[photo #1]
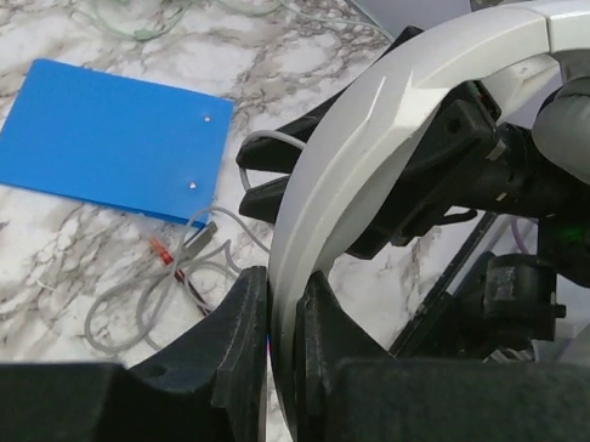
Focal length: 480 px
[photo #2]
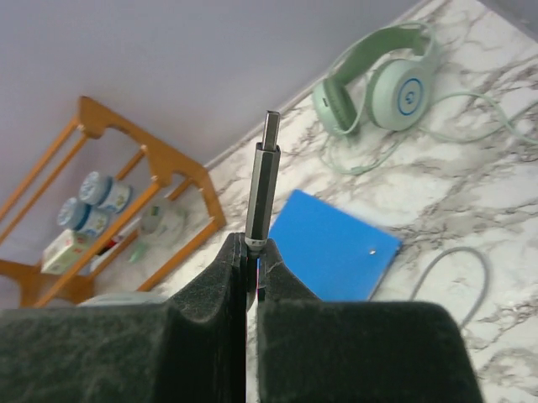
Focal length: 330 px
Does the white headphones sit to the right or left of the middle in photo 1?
Right.
